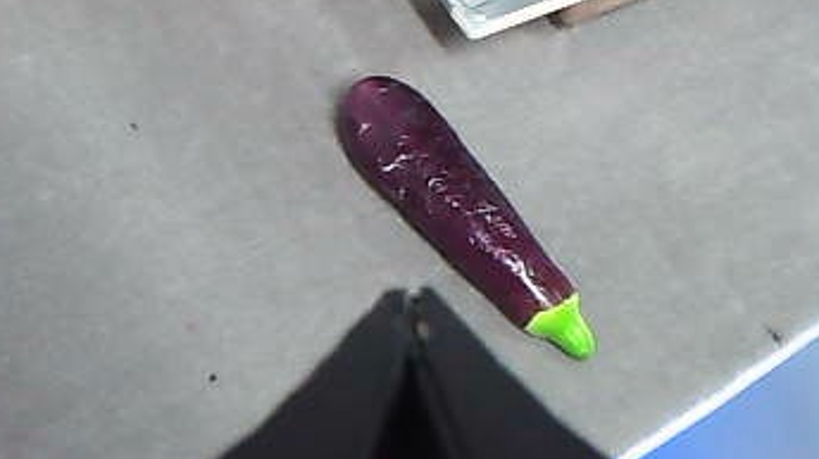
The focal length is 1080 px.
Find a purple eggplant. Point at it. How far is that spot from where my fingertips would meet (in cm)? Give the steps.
Where the fingertips would meet: at (416, 365), depth ≈ 12.3 cm
Purple eggplant: at (403, 146), depth ≈ 50.7 cm
Ahead = object depth − fingertip depth = 50.7 − 12.3 = 38.4 cm
Right of the fingertips ≈ -0.3 cm
Down from the fingertips ≈ -1.1 cm
Straight-line distance = √(ahead² + right² + down²) = √(38.4² + (-0.3)² + (-1.1)²) = 38.4 cm
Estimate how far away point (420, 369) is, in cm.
10.7
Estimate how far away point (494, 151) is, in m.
0.55
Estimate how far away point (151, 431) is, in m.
0.45
